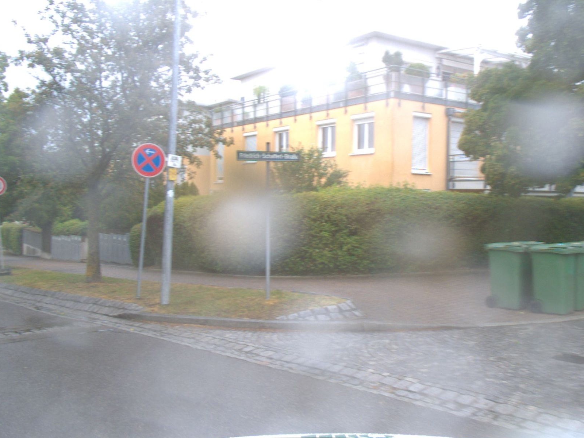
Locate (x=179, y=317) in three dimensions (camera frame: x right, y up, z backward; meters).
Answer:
(-1.73, -1.44, -9.14)

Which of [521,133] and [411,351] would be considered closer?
[411,351]

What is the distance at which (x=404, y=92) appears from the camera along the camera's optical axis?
2126 centimetres

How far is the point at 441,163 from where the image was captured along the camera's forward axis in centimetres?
2242

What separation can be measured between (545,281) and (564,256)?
19.2 inches

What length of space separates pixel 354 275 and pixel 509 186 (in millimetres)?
4554

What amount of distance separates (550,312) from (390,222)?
19.4 feet

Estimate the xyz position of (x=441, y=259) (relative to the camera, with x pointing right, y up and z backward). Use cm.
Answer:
(382, -99, -1495)

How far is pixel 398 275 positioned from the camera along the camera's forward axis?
1449 centimetres

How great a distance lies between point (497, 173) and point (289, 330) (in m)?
6.33

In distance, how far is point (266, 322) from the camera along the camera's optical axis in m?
8.45

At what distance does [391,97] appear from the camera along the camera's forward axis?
21.1 meters

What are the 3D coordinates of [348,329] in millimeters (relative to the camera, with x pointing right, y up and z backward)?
(771, -1454, -8088)

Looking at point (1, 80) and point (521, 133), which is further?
point (1, 80)

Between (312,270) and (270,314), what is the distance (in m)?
7.54

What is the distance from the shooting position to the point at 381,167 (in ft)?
70.9

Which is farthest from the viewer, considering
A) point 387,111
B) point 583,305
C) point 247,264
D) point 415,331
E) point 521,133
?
point 387,111

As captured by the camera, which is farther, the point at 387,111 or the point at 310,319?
the point at 387,111

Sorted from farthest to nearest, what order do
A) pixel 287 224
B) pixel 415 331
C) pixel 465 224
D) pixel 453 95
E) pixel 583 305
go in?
pixel 453 95, pixel 287 224, pixel 465 224, pixel 583 305, pixel 415 331

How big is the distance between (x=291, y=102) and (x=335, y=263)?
13.2 metres

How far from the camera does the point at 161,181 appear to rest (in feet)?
43.3

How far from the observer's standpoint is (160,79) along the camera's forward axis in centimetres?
1401

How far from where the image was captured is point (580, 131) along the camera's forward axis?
1108 centimetres
